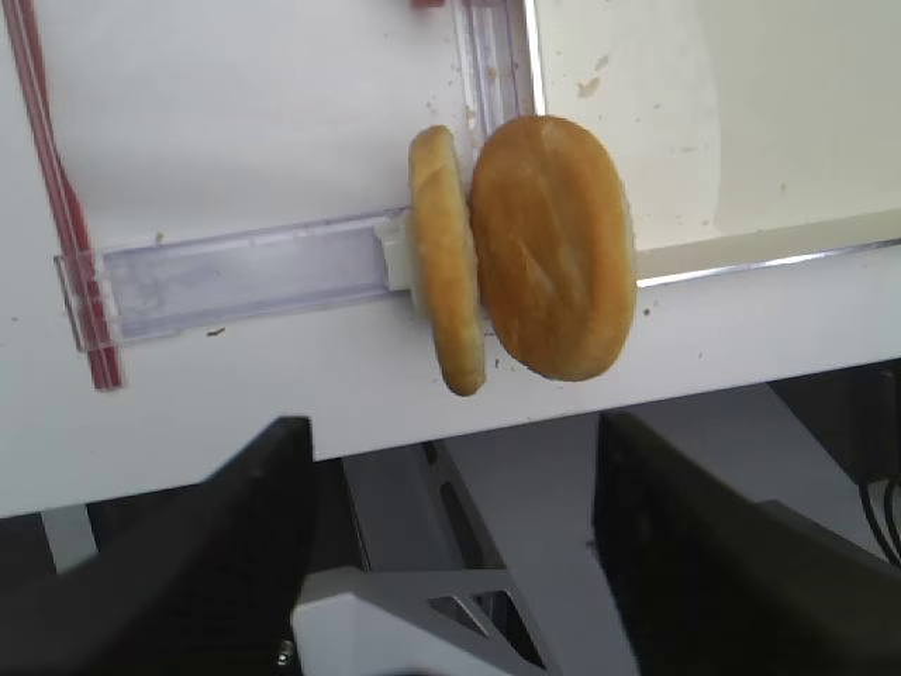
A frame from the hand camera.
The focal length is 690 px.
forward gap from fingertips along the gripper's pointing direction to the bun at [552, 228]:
4.3 inches
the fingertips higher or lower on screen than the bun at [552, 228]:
lower
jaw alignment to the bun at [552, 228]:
1.3 inches right, 0.5 inches up
